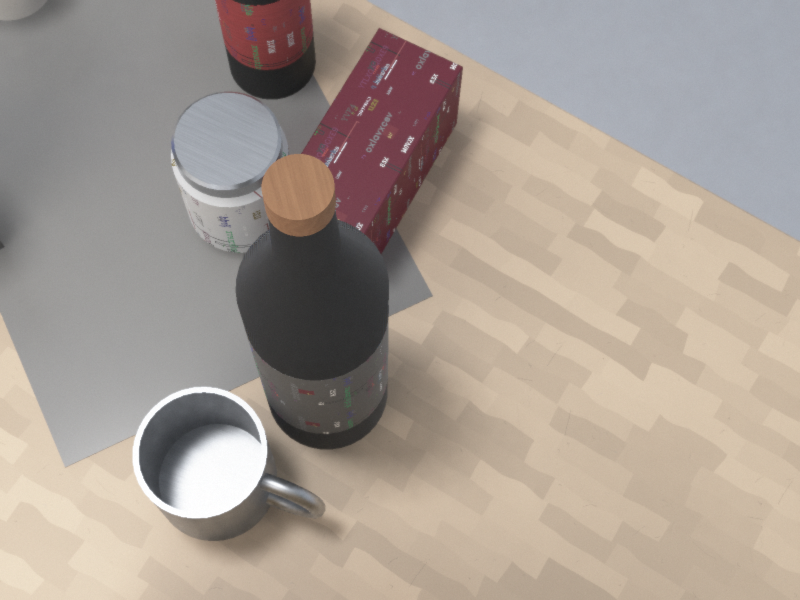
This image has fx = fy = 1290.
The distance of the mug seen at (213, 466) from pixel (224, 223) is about 15.0 cm.
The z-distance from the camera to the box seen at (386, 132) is 78.8 cm.
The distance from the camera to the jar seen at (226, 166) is 75.6 cm.
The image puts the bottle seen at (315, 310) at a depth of 59.9 cm.
